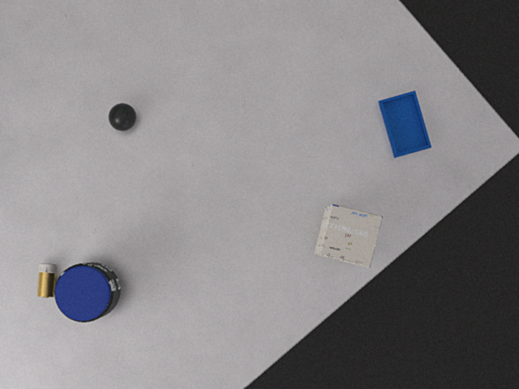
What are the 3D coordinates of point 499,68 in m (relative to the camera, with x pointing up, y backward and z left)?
(0.262, -2.910, -0.498)

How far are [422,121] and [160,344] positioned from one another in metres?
0.52

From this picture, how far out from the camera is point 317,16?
2149mm

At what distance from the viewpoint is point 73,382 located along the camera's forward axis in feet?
6.98

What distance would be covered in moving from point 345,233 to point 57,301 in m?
0.42

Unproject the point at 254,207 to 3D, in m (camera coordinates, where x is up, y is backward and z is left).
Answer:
(-0.019, -2.138, 0.008)

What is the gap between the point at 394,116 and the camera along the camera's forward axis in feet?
7.02

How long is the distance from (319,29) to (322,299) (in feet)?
1.36

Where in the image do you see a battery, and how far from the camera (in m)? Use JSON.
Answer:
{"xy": [46, 280], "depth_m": 2.107}

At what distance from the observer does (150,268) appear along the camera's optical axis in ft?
7.00

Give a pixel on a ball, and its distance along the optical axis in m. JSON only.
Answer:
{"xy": [122, 117], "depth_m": 2.100}

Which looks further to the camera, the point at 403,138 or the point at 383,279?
the point at 383,279

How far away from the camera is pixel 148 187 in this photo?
2.14 meters

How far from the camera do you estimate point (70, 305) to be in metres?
2.00

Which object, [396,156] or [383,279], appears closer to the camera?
[396,156]

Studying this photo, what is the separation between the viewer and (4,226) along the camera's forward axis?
7.007 feet

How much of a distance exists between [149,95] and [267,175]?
21.8 cm

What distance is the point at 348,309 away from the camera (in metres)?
2.89

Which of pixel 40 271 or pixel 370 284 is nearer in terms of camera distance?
pixel 40 271
